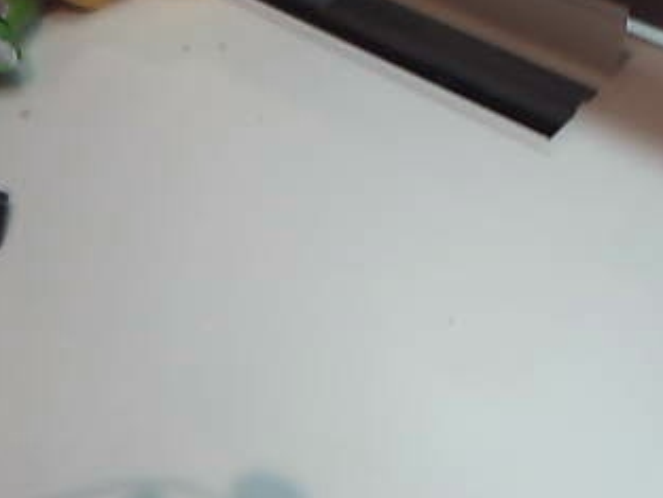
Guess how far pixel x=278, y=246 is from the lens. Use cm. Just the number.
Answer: 68.9
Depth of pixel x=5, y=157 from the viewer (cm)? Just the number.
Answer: 79.3
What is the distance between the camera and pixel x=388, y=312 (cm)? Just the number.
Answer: 63.6
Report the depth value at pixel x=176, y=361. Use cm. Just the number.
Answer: 63.2
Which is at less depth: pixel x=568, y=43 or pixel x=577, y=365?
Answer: pixel x=577, y=365
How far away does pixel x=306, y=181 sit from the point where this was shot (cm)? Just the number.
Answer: 73.2
